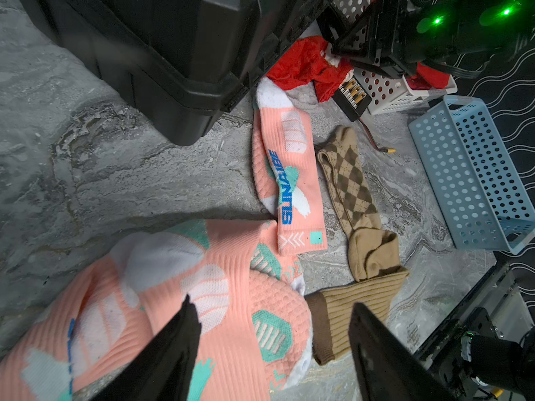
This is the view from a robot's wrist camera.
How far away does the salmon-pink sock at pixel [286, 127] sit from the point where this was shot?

I'd say 30.3 cm.

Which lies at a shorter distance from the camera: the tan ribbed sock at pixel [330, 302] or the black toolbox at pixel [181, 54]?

The black toolbox is closer to the camera.

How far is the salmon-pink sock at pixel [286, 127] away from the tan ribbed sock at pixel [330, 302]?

I'd say 21.9 cm.

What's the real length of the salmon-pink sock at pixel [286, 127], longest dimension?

I make the salmon-pink sock at pixel [286, 127] about 20.0 cm.

